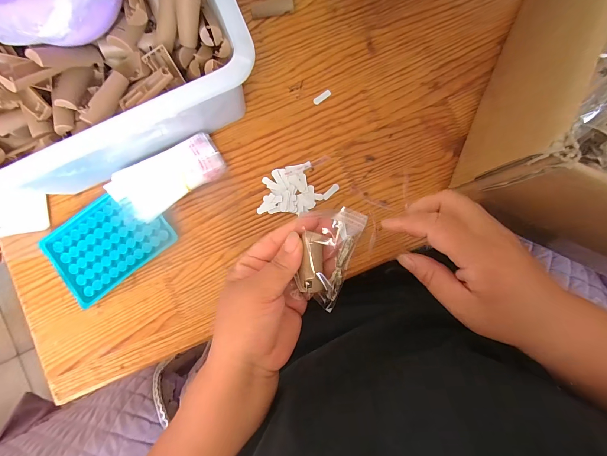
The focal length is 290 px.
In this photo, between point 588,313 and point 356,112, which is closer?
point 588,313

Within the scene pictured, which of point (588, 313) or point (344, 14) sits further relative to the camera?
point (344, 14)

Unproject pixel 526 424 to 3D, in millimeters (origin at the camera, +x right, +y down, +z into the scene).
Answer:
(172, 151, 225)

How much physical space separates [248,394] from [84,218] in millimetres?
278

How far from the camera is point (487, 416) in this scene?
23.3 cm

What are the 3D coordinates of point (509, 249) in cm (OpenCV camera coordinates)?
(14.0, 1.4, 19.7)

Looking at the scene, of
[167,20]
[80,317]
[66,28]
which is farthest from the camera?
[80,317]

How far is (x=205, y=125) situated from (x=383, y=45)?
22.7 centimetres

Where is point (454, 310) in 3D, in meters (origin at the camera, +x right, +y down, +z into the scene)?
(0.111, 0.061, 0.214)

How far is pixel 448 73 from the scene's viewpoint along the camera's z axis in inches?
13.27

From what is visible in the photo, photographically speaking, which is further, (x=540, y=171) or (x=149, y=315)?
(x=149, y=315)

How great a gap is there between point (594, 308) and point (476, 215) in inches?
4.35

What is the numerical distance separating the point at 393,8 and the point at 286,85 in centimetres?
15.2

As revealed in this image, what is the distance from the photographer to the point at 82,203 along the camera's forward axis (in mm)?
341

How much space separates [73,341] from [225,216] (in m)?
0.223

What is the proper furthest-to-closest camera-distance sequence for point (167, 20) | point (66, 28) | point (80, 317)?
point (80, 317) > point (167, 20) > point (66, 28)

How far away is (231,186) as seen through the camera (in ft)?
1.109

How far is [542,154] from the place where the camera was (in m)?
0.187

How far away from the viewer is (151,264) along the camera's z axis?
1.095 feet

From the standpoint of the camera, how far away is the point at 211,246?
0.334 meters

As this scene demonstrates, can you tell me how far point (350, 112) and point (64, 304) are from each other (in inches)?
15.66

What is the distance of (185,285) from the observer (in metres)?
0.333

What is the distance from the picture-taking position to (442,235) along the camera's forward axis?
19.9 centimetres
